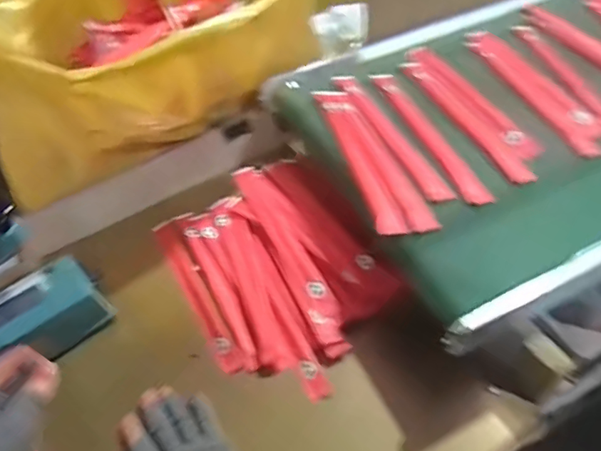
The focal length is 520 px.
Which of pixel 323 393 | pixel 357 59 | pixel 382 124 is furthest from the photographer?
pixel 357 59

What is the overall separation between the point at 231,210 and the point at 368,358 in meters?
0.250

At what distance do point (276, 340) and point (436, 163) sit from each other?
26.1 cm

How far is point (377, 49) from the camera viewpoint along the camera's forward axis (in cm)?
71.4

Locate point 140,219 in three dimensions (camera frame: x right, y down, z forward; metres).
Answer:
(-0.218, -0.008, 0.707)

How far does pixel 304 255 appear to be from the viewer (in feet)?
2.001

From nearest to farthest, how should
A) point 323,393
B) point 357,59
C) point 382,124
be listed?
point 323,393, point 382,124, point 357,59

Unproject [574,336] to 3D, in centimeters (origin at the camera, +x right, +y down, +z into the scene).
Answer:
(31.7, 12.8, 59.5)

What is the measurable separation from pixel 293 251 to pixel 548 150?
30.9 cm

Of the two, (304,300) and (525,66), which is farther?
(525,66)

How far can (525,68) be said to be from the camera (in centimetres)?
65.2

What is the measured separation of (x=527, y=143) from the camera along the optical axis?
0.574 m

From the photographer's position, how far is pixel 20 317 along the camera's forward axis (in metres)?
0.539

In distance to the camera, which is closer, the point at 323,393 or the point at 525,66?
the point at 323,393

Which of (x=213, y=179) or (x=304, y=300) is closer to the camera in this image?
(x=304, y=300)

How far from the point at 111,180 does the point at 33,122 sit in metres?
0.125

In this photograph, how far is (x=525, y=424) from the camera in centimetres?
50.2

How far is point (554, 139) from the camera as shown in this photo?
22.67 inches

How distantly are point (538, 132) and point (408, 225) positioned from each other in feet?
0.678

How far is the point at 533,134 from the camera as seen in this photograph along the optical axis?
58.2 centimetres

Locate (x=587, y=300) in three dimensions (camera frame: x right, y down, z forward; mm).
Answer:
(322, 84, 577)

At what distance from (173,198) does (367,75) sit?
31.3 centimetres

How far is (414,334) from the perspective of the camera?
0.611 metres
